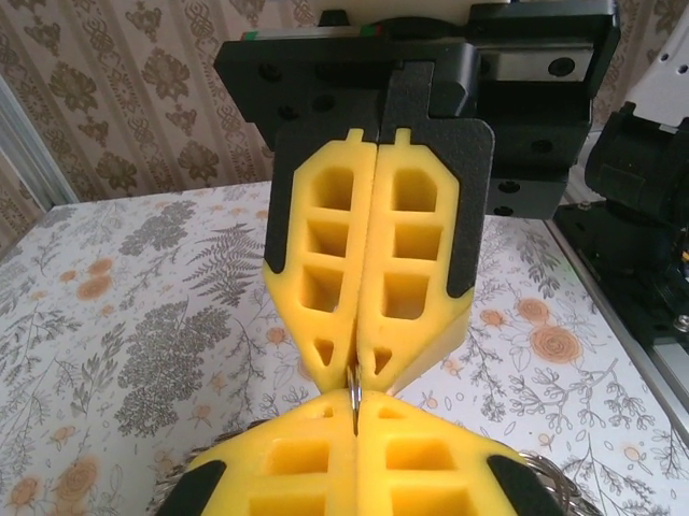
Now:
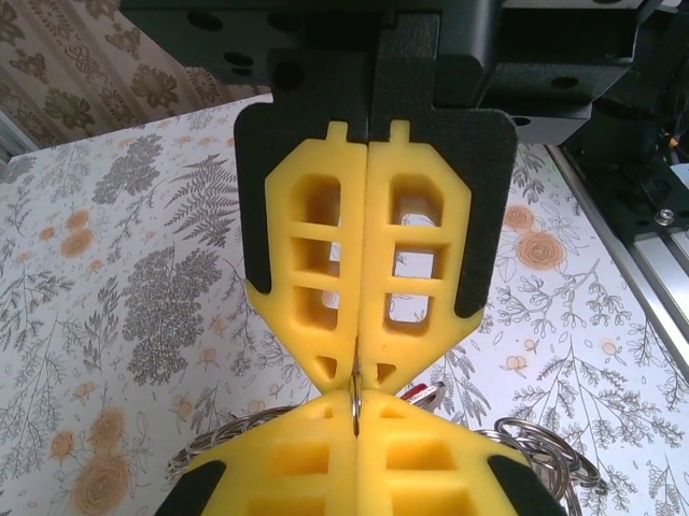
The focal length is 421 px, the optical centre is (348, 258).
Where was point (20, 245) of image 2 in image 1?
[40, 284]
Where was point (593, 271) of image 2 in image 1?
[611, 370]
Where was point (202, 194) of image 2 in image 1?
[225, 256]
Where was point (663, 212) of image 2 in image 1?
[682, 318]
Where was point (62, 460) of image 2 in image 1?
[19, 510]
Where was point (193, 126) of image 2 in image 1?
[226, 197]
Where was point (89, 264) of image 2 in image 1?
[101, 309]
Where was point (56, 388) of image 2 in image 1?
[35, 429]
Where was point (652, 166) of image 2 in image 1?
[668, 274]
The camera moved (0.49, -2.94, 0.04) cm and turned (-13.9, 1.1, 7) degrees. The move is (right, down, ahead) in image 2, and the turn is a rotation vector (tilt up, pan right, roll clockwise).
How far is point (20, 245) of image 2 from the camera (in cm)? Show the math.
In image 1: (40, 284)
Lens distortion: small
With the camera's turn undone = (40, 284) rotated by (13.9, -1.1, -7) degrees = (26, 220)
Disparity in y = 220 − 245 = -25 px
Pixels from centre = 220 − 258 = -38 px
Depth = (focal length × move down − pixels from centre × move ahead) ÷ disparity = (421 × (-2.94) − (-38) × 0.04) ÷ (-25) = (-1237.74 − (-1.52)) ÷ (-25) = -1236.22 ÷ (-25) = 49.4 cm
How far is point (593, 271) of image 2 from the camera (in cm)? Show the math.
In image 1: (611, 370)
Lens distortion: small
With the camera's turn undone = (611, 370) rotated by (13.9, -1.1, -7) degrees = (599, 234)
Disparity in y = 234 − 271 = -37 px
Pixels from centre = 234 − 258 = -24 px
Depth = (focal length × move down − pixels from centre × move ahead) ÷ disparity = (421 × (-2.94) − (-24) × 0.04) ÷ (-37) = (-1237.74 − (-0.96)) ÷ (-37) = -1236.78 ÷ (-37) = 33.4 cm
